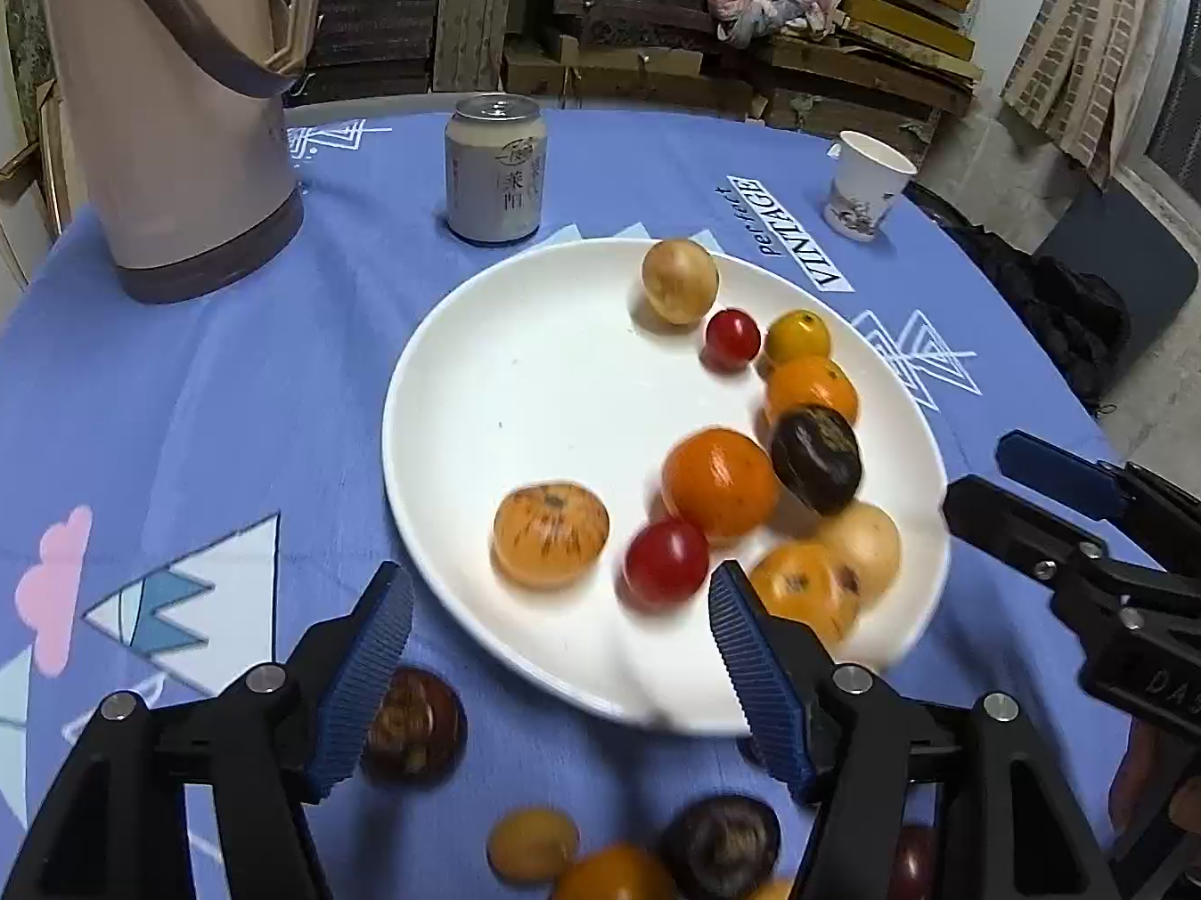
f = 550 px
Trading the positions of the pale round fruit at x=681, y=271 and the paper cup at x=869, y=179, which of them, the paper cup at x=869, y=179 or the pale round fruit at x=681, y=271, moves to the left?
The paper cup.

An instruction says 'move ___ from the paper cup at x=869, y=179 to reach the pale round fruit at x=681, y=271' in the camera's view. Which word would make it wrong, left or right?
Right.

